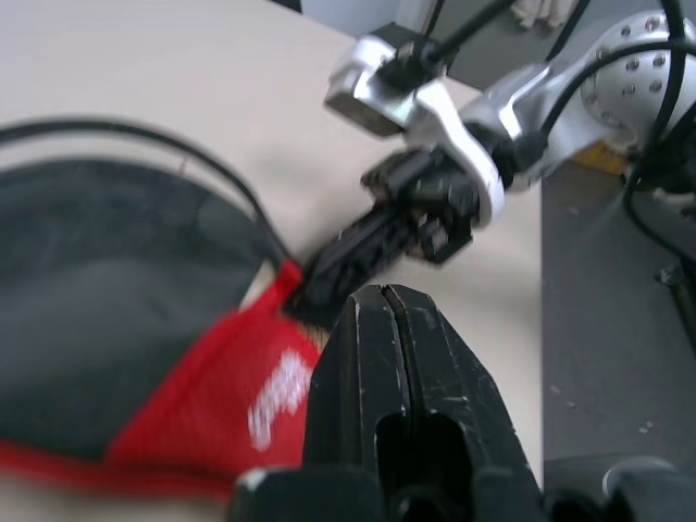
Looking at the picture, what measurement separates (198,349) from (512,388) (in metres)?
0.170

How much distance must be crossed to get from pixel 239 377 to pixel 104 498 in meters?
0.064

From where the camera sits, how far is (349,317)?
7.8 cm

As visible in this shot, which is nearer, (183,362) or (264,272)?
(183,362)

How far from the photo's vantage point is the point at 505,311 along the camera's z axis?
0.925 feet

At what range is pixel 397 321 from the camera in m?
0.077

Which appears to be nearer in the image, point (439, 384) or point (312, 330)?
point (439, 384)

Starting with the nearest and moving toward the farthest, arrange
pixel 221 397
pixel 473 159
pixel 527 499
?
1. pixel 527 499
2. pixel 221 397
3. pixel 473 159

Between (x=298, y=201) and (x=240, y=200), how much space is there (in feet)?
0.132

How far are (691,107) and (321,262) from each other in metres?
0.212

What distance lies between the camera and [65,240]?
0.218 metres

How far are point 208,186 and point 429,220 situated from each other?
0.144 m

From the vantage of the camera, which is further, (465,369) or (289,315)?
(289,315)

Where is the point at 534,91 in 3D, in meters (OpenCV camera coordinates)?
(0.112, -0.104, 0.253)

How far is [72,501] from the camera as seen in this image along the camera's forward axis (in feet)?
0.499

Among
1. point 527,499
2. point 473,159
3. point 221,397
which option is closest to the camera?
point 527,499

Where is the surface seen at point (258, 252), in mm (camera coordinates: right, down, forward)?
(-52, -7, 251)

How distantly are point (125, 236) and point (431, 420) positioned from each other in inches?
8.66

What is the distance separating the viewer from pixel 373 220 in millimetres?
241

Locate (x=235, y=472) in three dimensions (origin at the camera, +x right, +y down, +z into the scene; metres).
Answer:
(-0.044, 0.082, 0.167)

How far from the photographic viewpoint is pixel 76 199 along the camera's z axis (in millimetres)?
241

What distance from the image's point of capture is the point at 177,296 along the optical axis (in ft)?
0.715

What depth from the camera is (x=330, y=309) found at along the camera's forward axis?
0.770 ft
